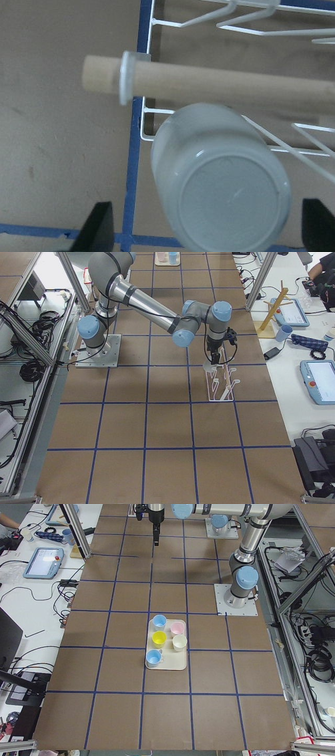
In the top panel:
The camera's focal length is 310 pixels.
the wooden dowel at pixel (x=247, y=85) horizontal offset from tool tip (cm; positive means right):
1.2
